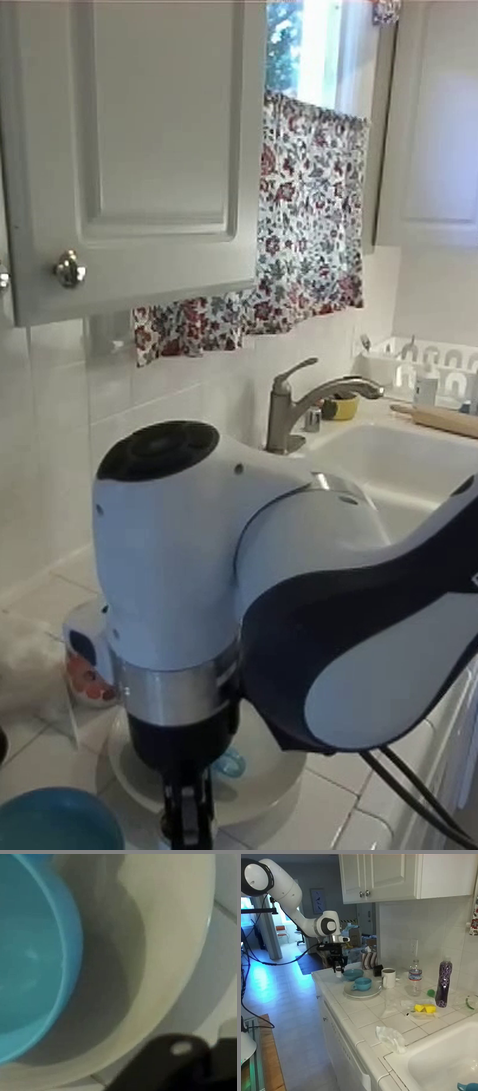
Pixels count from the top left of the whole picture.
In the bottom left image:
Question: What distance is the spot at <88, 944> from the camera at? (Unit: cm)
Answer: approx. 27 cm

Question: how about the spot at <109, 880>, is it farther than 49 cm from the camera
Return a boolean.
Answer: false

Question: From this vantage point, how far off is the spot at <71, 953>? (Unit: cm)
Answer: approx. 23 cm

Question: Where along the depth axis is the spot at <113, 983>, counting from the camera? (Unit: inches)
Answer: approx. 11 in

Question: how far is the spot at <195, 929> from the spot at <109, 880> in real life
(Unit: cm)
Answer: approx. 5 cm

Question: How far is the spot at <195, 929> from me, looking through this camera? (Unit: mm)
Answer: approx. 235 mm

